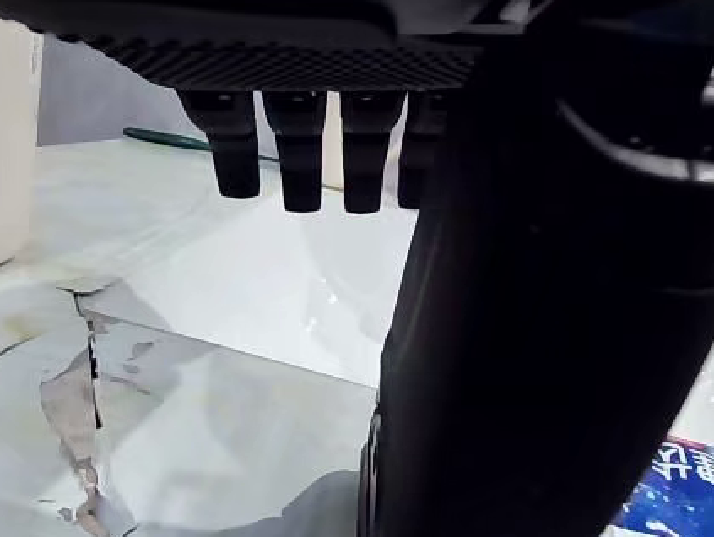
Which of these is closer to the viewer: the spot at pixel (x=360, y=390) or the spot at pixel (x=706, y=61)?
the spot at pixel (x=706, y=61)
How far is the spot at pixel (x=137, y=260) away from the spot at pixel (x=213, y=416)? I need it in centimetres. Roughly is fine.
roughly 13 cm
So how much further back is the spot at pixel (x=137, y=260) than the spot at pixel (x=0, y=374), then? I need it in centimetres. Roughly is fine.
roughly 10 cm
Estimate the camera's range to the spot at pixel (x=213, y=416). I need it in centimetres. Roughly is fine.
roughly 15 cm
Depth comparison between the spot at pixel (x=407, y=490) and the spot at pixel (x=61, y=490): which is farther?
the spot at pixel (x=61, y=490)
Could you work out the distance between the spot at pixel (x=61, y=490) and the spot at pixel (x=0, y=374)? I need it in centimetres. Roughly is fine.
roughly 5 cm
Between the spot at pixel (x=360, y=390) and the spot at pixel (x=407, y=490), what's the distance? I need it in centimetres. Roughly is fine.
roughly 10 cm
